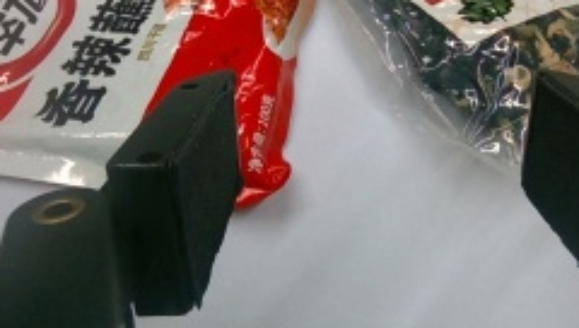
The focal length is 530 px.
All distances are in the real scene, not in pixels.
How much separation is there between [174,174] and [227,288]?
13.7 cm

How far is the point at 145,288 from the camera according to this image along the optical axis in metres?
0.084

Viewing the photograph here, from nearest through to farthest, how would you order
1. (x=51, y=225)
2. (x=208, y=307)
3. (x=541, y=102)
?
(x=51, y=225), (x=541, y=102), (x=208, y=307)

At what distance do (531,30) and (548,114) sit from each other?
177 mm

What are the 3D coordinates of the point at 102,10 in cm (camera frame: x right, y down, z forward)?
(-9.1, -7.6, 26.4)

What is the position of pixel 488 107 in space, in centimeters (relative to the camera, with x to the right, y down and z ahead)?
(9.2, -2.6, 23.2)

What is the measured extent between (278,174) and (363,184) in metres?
0.039

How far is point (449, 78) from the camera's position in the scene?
237 mm

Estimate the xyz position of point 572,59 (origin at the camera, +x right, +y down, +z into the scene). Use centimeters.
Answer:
(14.1, -5.2, 24.4)

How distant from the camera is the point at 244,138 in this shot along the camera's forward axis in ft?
0.719

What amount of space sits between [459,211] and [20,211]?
18.6 cm

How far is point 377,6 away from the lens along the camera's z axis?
0.263 metres

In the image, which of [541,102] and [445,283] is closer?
[541,102]

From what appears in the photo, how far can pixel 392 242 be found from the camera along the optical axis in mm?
218

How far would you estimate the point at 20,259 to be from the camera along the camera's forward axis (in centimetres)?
6.9

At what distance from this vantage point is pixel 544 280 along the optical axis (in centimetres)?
21.2

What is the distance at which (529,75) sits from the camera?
0.236 meters

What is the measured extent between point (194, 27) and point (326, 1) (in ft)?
0.252

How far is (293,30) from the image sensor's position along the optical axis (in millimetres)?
258

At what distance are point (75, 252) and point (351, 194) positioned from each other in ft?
0.549

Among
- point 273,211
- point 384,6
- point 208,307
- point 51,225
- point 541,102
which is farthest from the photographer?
point 384,6

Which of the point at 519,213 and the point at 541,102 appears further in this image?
the point at 519,213

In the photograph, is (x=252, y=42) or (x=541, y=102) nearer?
(x=541, y=102)
